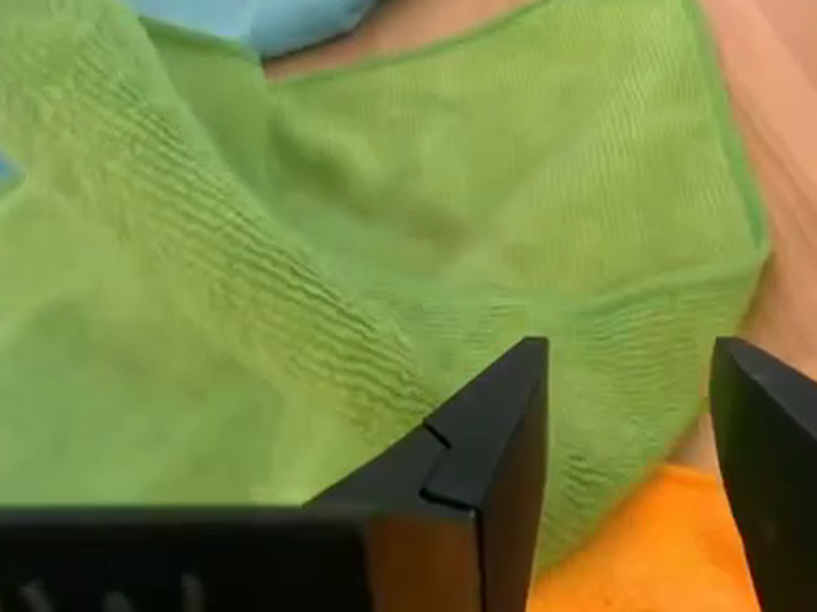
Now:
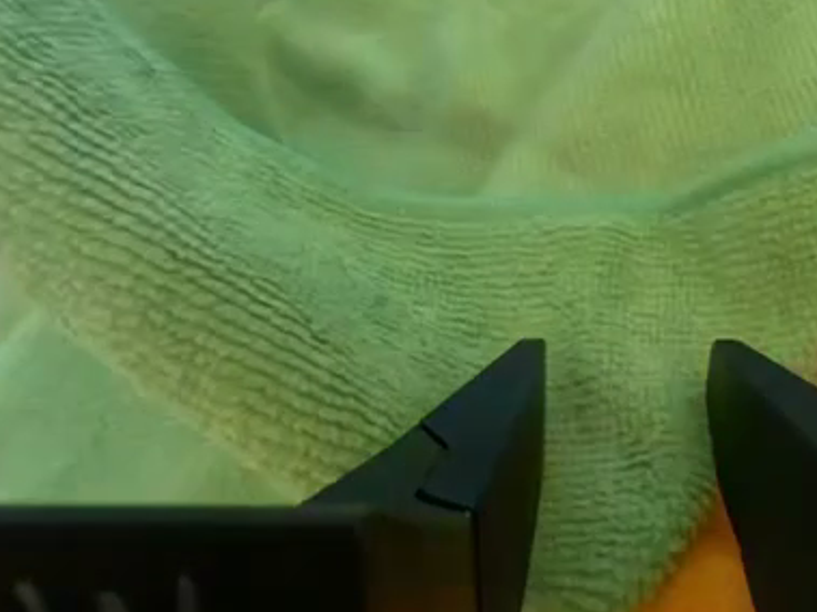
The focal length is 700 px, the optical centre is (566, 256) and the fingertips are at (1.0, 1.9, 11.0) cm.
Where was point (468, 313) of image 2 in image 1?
[437, 362]
